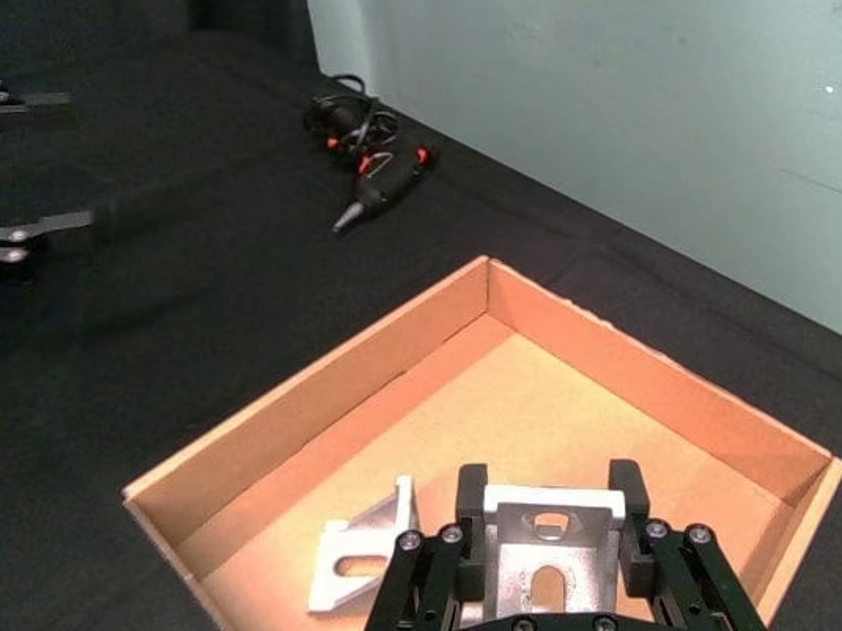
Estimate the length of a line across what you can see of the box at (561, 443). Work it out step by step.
True size ≈ 26.0 cm
Edges: (157, 466), (792, 430)
Size in the image = sqrt((792 - 157)^2 + (466 - 430)^2) = 636 px
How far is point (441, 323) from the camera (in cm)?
33.6
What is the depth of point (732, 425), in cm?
28.3
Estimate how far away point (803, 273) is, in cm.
66.7
